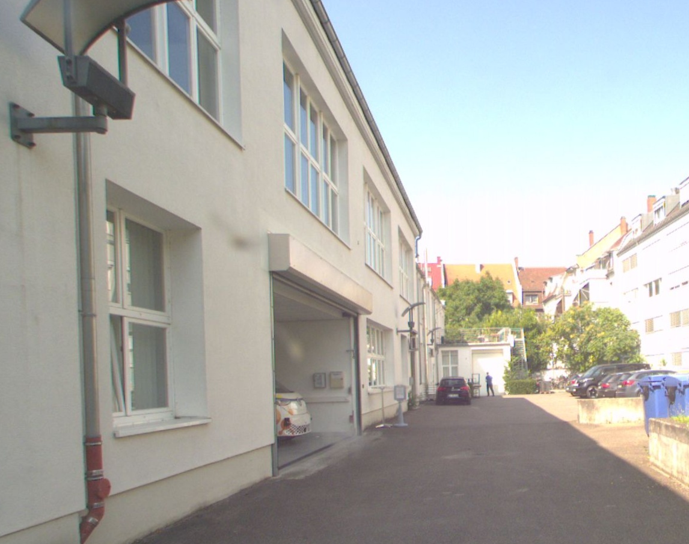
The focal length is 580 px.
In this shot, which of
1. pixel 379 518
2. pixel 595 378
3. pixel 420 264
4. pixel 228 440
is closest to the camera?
pixel 379 518

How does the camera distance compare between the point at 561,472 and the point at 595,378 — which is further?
the point at 595,378

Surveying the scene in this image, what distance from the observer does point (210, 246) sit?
26.3ft

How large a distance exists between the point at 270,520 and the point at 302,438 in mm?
7006

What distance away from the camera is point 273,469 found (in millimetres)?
9224

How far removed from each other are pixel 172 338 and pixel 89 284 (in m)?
2.32

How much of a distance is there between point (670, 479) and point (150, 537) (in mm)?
6157

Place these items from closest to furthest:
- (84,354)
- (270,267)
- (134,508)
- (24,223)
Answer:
(24,223) < (84,354) < (134,508) < (270,267)

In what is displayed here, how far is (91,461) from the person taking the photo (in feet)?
17.1

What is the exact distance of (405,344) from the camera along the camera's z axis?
24.8 m

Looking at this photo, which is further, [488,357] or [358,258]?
[488,357]

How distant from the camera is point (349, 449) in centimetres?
1309

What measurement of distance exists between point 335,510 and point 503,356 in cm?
3894

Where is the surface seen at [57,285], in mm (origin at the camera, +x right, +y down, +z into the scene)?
(-2074, 157, 5135)

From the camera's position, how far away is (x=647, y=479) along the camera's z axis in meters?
6.77

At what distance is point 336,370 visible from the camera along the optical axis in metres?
15.8

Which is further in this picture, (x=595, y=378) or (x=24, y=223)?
(x=595, y=378)

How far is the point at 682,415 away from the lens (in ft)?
23.3

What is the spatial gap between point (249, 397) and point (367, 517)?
287cm

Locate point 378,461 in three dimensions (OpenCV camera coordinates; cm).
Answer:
(61, 351, 1081)

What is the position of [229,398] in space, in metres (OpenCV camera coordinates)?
(-1.42, 1.63, 7.96)

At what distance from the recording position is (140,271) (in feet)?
25.6

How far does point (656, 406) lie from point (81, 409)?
8.82 m
